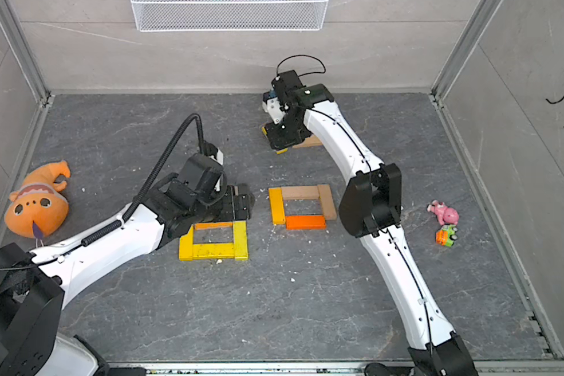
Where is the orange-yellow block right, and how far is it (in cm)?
(278, 207), 98.4 cm
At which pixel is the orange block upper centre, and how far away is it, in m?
(302, 222), 0.966 m
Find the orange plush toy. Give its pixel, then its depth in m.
(39, 210), 0.884 m
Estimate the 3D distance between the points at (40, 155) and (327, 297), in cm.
78.6
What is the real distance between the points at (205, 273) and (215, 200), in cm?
27.6
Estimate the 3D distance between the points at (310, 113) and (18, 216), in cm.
64.2
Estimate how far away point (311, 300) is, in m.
0.857
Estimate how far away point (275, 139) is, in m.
0.996
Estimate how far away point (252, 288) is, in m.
0.874
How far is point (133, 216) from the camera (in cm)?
57.3
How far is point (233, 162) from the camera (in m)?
1.081
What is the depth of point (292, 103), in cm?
85.0
